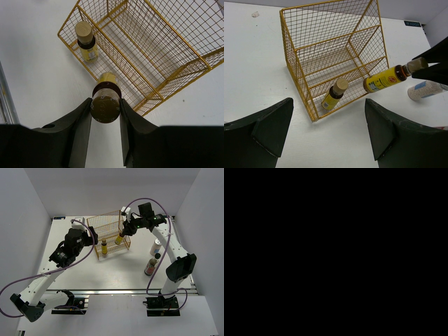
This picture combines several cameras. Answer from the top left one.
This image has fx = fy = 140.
<question>What's the range from the camera to the cap at pixel column 104, row 107?
Options: 27.6 cm | 12.6 cm</question>
<answer>12.6 cm</answer>
<question>If you measured straight from the spot at column 46, row 25 to the spot at column 129, row 145 with a ruler, what would you get?
Options: 68.4 cm | 99.4 cm | 47.1 cm</question>
<answer>47.1 cm</answer>
<question>Could you estimate how far the spot at column 71, row 32 is from the camera?
Options: 42.6 cm | 71.4 cm | 25.4 cm | 119.7 cm</question>
<answer>42.6 cm</answer>
<question>How far away does the spot at column 46, row 25 sit from the point where this was shot?
Options: 42.9 cm | 6.8 cm | 12.5 cm | 23.2 cm</question>
<answer>42.9 cm</answer>
<question>Depth estimate for the spot at column 97, row 59, please.
Options: 21.3 cm | 41.7 cm | 81.6 cm | 159.9 cm</question>
<answer>41.7 cm</answer>
